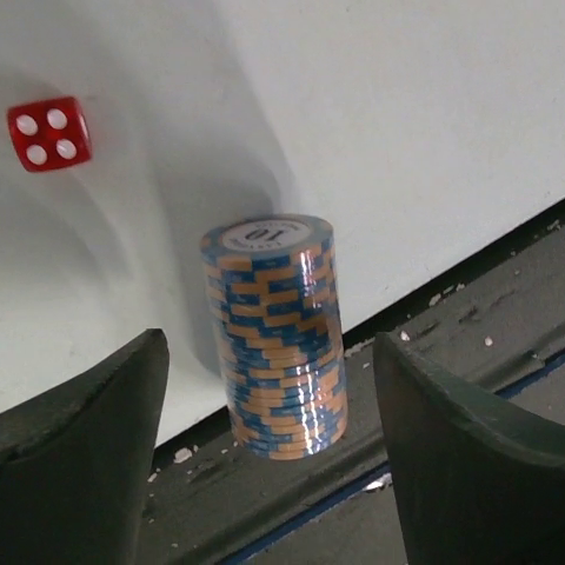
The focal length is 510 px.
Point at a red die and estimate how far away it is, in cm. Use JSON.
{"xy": [50, 134], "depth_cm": 13.1}
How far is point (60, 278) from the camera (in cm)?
16.0
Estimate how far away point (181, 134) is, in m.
0.153
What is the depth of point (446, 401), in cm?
9.1
